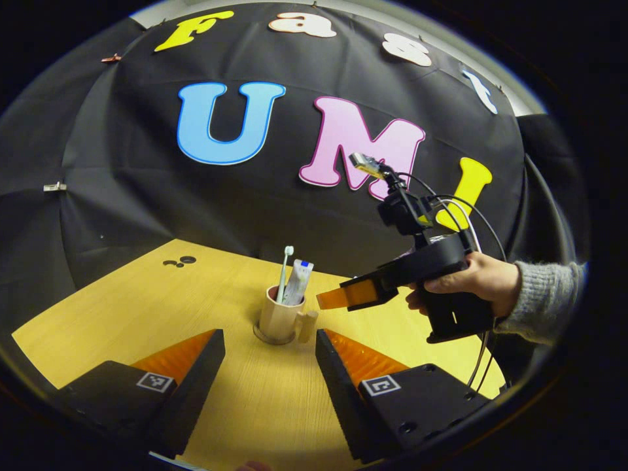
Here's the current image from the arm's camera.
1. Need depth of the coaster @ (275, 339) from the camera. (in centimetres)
36.1 centimetres
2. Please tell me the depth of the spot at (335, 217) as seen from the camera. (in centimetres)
63.8 centimetres
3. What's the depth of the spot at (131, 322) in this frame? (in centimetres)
24.9 centimetres
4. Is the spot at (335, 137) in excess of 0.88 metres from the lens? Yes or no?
no
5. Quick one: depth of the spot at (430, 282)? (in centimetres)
18.4 centimetres
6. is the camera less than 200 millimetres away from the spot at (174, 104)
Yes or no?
no
